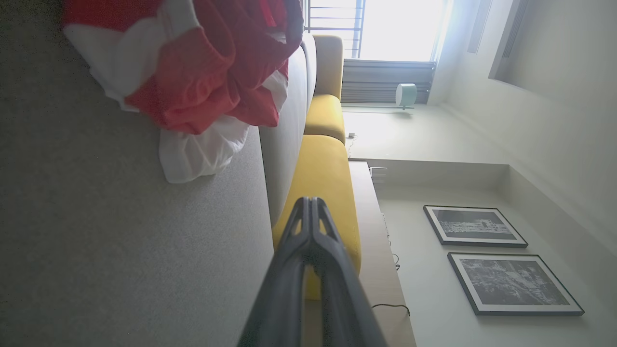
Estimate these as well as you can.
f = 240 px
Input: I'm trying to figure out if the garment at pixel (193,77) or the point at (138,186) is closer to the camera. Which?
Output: the garment at pixel (193,77)
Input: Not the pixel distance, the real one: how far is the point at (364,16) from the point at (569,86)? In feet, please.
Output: approx. 8.8 feet
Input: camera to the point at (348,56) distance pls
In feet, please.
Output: approx. 12.0 feet
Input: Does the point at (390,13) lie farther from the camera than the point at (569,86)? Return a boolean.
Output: true
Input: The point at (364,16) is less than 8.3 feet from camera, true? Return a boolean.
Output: false
